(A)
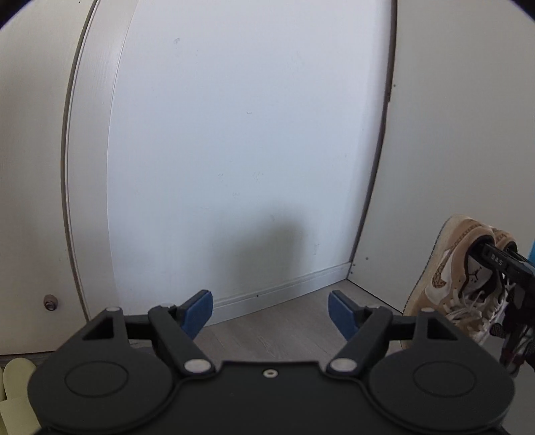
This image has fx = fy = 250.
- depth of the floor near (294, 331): 57.5 centimetres
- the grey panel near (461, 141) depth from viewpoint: 48.1 centimetres
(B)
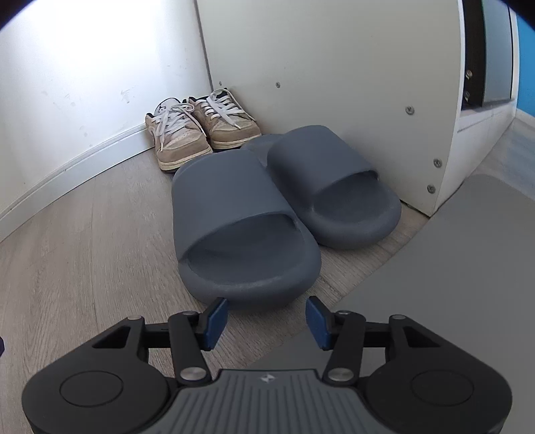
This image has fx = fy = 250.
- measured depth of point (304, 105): 31.6 centimetres
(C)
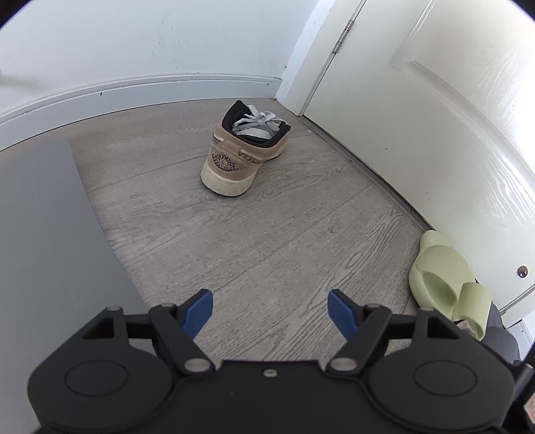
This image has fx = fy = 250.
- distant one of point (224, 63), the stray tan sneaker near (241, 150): point (224, 63)
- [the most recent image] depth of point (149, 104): 40.5 centimetres
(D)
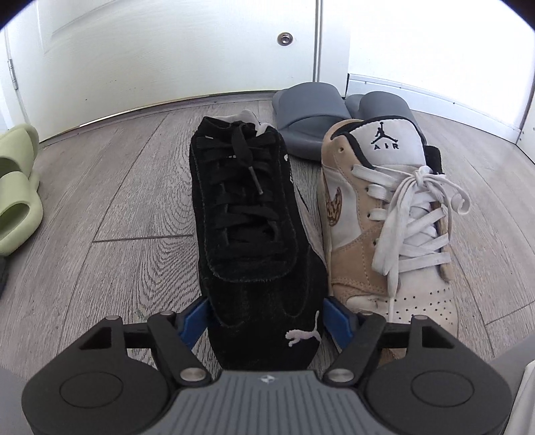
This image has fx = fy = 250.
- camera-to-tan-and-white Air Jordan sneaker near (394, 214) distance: 13.8 centimetres
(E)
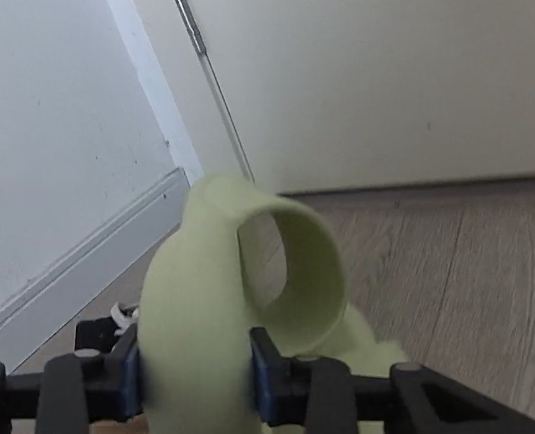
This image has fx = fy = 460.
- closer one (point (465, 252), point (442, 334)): point (442, 334)
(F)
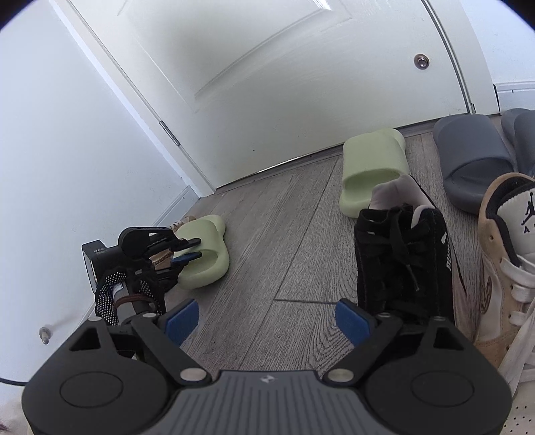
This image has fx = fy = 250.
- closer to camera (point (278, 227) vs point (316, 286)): point (316, 286)
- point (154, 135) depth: 73.4 centimetres
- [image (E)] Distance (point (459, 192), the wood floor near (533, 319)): 20.3 centimetres
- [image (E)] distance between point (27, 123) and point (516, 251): 50.1 centimetres
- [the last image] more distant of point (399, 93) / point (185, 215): point (185, 215)
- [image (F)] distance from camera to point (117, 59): 51.4 centimetres
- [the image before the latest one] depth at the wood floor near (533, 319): 28.3 centimetres
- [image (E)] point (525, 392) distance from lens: 23.4 centimetres
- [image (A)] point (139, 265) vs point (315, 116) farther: point (315, 116)
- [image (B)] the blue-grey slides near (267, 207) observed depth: 17.5 centimetres
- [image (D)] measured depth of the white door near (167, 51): 36.6 centimetres
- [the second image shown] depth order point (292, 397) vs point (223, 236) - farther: point (223, 236)
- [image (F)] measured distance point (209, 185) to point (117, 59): 54.2 centimetres
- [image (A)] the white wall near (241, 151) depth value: 41.9 centimetres
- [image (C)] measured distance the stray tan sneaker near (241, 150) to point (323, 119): 38.5 centimetres
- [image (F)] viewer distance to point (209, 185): 81.3 centimetres
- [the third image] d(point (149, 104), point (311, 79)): 39.2 centimetres
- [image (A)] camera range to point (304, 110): 46.3 centimetres
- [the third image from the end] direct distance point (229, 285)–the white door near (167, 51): 50.6 centimetres
